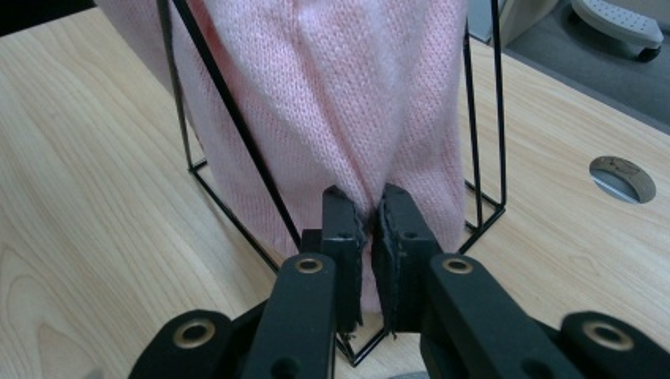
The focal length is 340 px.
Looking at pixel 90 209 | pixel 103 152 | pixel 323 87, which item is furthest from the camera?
pixel 103 152

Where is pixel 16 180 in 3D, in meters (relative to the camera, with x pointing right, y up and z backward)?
(-0.250, 0.007, -0.268)

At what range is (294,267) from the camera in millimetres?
69

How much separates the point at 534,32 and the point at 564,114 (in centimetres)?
145.6

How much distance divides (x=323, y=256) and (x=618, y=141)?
0.35 meters

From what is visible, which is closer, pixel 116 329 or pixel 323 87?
pixel 323 87

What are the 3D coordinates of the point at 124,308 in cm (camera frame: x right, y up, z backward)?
(-13.1, -7.5, -21.3)

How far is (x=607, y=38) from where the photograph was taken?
4.751 feet

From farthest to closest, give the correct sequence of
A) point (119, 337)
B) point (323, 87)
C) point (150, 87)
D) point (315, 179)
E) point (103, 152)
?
point (150, 87)
point (103, 152)
point (119, 337)
point (315, 179)
point (323, 87)

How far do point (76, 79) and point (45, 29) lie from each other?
0.375 ft

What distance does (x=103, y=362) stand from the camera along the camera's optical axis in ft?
0.64

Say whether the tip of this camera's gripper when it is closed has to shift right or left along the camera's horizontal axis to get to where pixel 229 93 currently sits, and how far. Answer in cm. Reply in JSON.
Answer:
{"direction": "left", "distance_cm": 3.8}

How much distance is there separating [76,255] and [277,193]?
0.20m

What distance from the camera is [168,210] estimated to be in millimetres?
255

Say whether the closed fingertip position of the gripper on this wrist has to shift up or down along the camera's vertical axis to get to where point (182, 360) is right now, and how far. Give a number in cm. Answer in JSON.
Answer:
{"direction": "down", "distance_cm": 1.9}

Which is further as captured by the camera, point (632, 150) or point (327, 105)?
point (632, 150)

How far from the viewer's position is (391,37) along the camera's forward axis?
8.5 centimetres

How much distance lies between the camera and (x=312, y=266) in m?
0.07

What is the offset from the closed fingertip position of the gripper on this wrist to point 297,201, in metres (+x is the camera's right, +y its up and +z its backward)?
(-0.023, 0.002, -0.020)

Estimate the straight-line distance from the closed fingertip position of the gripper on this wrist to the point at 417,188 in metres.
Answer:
0.03

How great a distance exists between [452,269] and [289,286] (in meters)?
0.03

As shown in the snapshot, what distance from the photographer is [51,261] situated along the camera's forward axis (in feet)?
0.76

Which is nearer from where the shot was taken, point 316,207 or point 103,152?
point 316,207

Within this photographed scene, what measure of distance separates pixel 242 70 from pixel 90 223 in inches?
8.96

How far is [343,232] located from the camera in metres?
0.08

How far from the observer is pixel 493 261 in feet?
0.78

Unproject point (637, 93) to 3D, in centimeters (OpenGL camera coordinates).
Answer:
(111.3, 35.0, -125.1)
